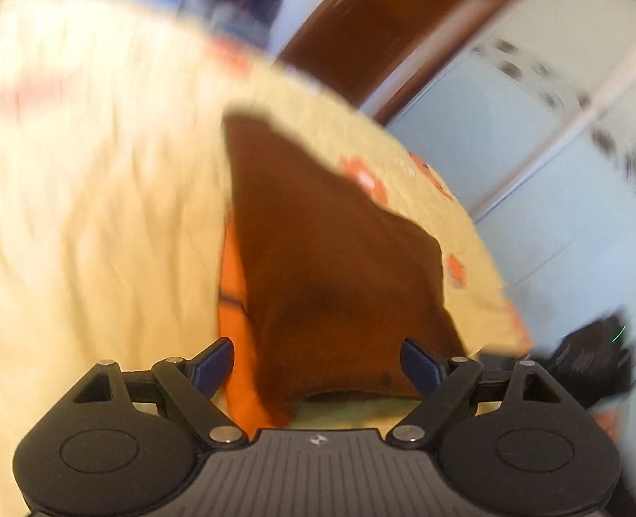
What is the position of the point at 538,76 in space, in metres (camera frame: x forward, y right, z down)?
(0.913, 0.935, -0.787)

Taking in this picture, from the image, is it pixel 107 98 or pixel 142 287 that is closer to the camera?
pixel 142 287

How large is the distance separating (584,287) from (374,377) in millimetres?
976

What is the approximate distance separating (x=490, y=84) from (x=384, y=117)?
0.623 meters

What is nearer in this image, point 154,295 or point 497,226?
point 154,295

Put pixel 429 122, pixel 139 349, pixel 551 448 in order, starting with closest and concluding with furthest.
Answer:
pixel 551 448
pixel 139 349
pixel 429 122

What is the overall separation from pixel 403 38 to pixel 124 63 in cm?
271.1

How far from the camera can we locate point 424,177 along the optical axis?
2.499 feet

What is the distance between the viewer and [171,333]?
153 millimetres

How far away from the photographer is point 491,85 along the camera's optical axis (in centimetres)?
110.8

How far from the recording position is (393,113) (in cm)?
154.4

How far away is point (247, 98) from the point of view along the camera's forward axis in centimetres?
41.1

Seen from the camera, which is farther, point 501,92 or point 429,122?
point 429,122

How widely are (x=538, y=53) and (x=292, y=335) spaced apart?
5.167ft

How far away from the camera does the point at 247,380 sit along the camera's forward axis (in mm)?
164

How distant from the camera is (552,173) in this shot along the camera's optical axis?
0.861 meters

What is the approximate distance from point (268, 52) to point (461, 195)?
1.689m

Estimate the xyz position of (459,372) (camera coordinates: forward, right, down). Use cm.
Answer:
(8.6, 4.4, 3.5)

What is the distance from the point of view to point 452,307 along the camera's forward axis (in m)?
0.397

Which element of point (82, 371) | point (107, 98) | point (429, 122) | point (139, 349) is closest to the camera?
point (82, 371)

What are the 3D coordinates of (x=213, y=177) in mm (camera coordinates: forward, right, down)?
(255, -91, -71)

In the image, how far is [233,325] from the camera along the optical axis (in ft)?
0.593

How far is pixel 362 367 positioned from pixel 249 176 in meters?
0.182
